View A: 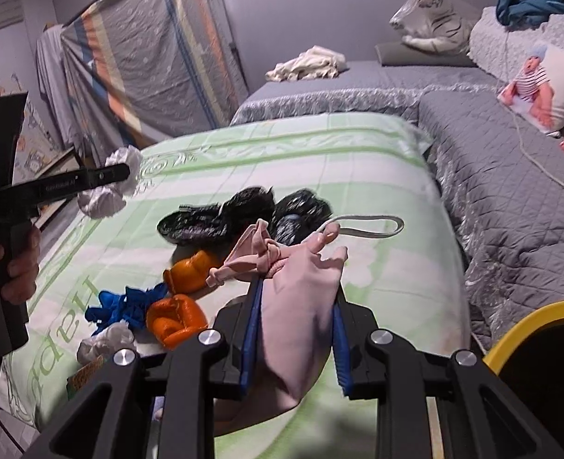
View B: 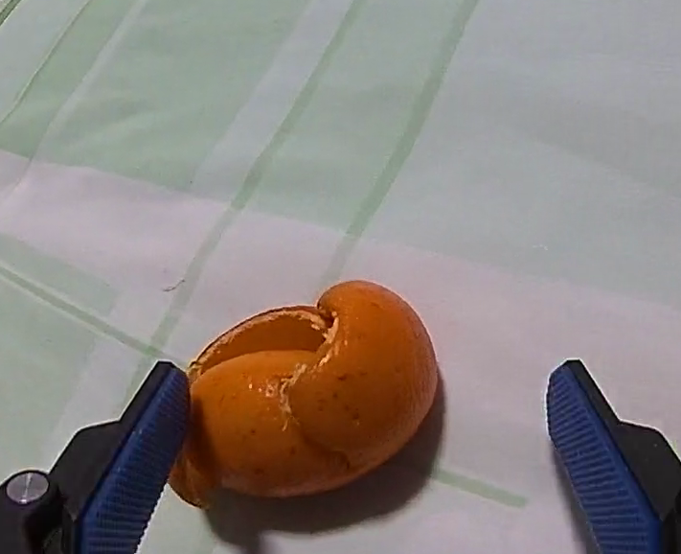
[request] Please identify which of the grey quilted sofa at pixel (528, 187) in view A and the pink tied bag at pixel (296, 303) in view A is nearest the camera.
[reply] The pink tied bag
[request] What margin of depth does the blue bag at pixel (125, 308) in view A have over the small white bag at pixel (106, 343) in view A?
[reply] 5.6 cm
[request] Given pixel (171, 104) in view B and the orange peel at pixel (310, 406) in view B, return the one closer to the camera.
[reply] The orange peel at pixel (310, 406) in view B
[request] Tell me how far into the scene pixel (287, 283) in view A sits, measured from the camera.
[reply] 10.6 cm
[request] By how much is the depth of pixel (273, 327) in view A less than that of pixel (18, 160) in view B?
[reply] 14.3 cm
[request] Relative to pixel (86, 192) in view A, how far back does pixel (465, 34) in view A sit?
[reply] 108.4 cm
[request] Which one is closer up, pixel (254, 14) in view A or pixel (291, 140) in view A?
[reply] Pixel (291, 140) in view A
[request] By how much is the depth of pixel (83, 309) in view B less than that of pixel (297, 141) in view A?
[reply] 35.1 cm
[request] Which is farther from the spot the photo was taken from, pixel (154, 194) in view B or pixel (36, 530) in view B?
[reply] Pixel (154, 194) in view B
